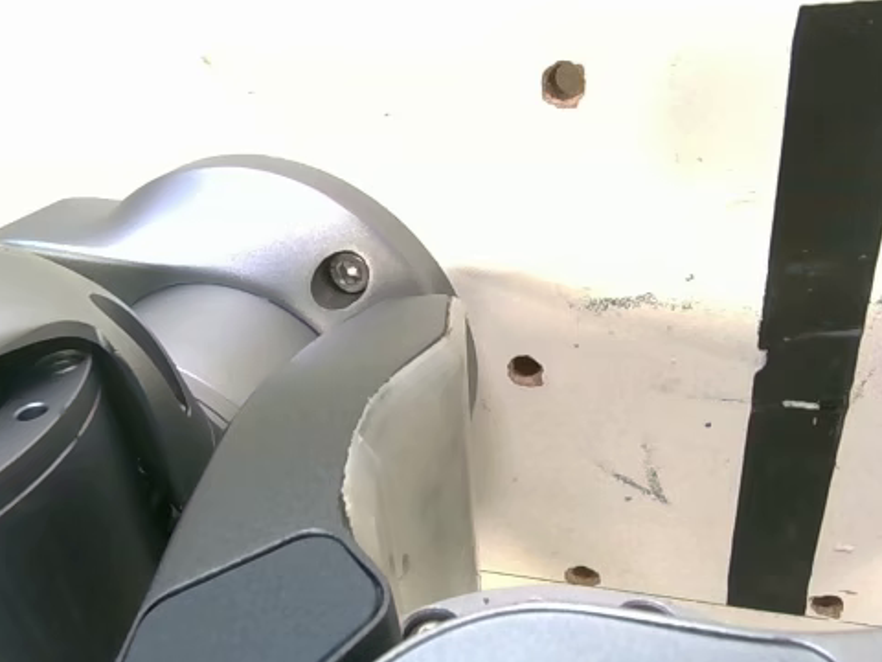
Find the true width of the narrow black strip. -> about 20mm
camera to the narrow black strip distance pls -> about 146mm
